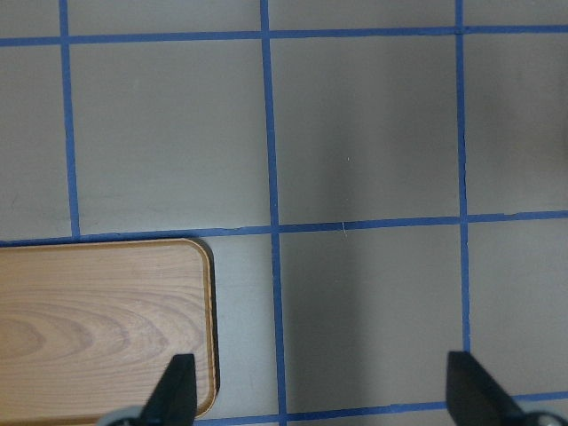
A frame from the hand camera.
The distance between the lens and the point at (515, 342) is 0.53 meters.
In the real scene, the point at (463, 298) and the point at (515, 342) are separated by 0.09 meters, point to point.
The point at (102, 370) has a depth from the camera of 0.50 meters.
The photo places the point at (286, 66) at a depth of 0.51 meters.
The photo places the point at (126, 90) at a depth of 0.50 meters.
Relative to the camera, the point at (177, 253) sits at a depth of 0.50 meters.
